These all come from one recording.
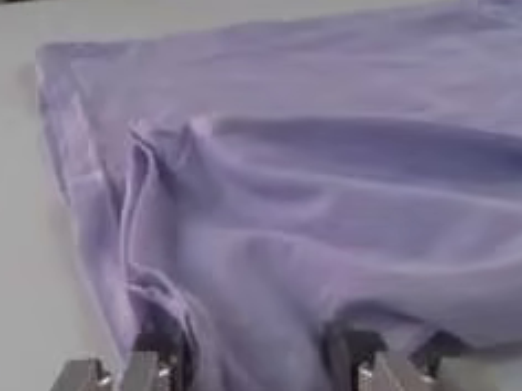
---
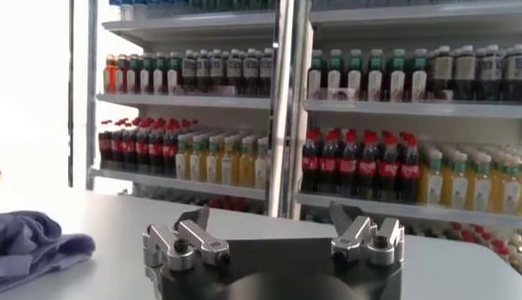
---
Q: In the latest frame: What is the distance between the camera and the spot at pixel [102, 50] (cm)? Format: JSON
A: {"answer_cm": 208.9}
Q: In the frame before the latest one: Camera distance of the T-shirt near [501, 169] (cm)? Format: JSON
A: {"answer_cm": 32.1}
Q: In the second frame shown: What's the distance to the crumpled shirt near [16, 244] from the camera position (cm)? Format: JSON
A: {"answer_cm": 40.2}
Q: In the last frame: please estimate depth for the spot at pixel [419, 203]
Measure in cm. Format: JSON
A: {"answer_cm": 105.7}
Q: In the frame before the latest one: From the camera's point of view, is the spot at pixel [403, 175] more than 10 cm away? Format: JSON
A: {"answer": true}
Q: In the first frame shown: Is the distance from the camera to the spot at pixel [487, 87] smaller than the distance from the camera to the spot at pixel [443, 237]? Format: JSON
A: {"answer": false}
